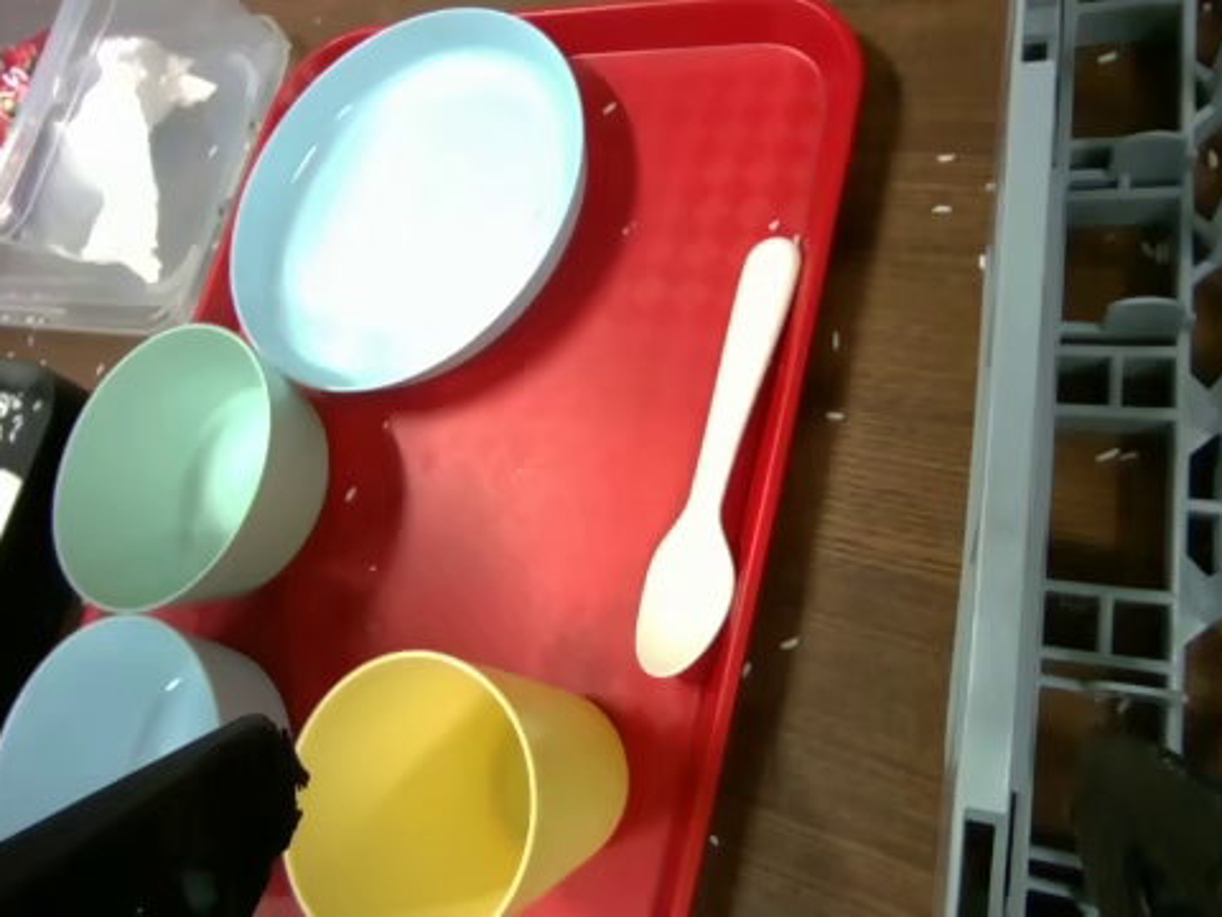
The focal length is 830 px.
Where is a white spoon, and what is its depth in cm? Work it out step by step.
Position in the image: (691, 584)
Opposite edges: (669, 676), (765, 241)
Span in pixels = √((765 − 669)² + (676 − 241)²) = 445 px
Real span ≈ 15.6 cm
Depth = focal length × real span / span in pixels = 830 × 15.6 / 445 = 29.1 cm
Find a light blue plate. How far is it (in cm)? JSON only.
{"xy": [418, 177], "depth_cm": 37.8}
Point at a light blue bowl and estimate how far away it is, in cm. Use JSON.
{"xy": [136, 689], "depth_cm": 33.1}
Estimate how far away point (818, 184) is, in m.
0.299
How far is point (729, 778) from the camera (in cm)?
26.3
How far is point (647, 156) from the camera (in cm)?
33.7
